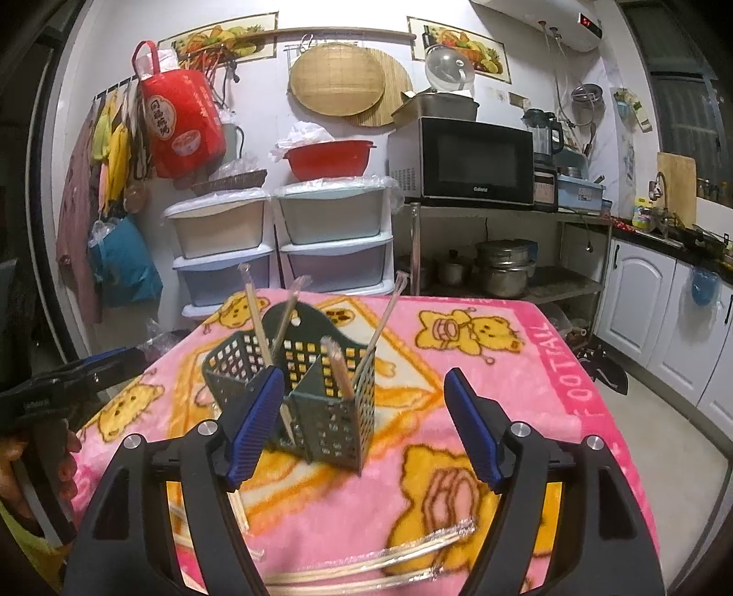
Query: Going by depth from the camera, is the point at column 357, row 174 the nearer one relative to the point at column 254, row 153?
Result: yes
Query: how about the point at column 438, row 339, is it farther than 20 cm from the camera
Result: yes
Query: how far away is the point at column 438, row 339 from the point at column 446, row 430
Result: 22.7 cm
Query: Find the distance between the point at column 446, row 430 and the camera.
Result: 30.2 cm
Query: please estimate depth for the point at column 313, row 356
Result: 30.2 cm
